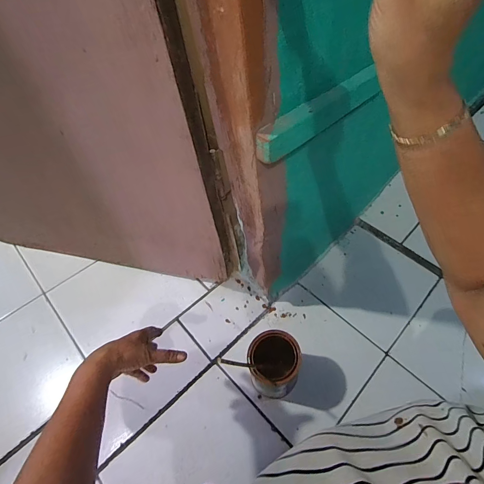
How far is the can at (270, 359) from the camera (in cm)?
66.1
